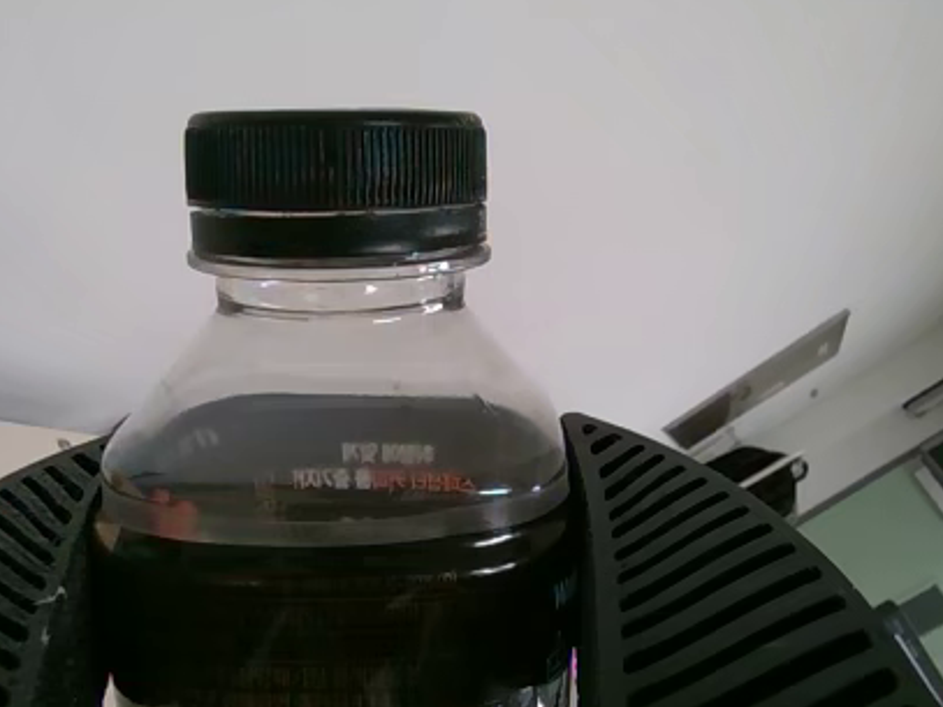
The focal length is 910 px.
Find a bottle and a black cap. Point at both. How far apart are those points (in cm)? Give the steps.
Bottle: at (334, 564), depth ~ 9.3 cm
Black cap: at (288, 184), depth ~ 9.9 cm
Offset in the image plane ~ 4.1 cm
Depth offset = 9.9 - 9.3 = 0.6 cm
Total distance = sqrt(offset in the image plane**2 + depth offset**2) = sqrt(4.1**2 + 0.6**2) = 4.1 cm
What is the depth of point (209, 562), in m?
0.094
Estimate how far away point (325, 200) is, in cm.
9.9
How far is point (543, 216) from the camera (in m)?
0.879
